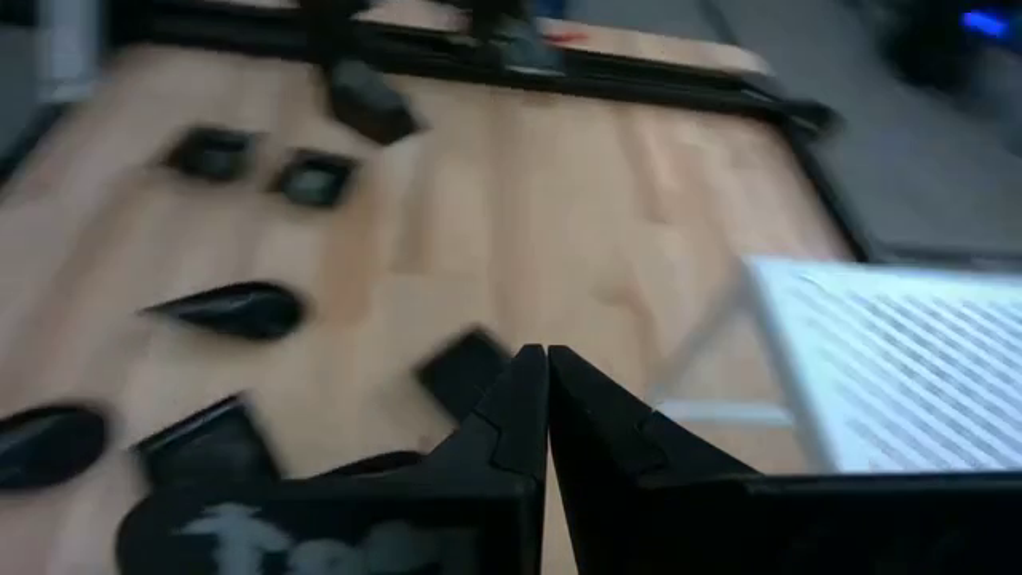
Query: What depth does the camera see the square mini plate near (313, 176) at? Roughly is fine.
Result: The depth is 17in.
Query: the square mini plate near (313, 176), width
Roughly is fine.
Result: Roughly 2in.
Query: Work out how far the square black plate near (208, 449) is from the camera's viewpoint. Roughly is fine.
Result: Roughly 11in.
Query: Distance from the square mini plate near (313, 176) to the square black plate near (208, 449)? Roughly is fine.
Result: Just about 9in.
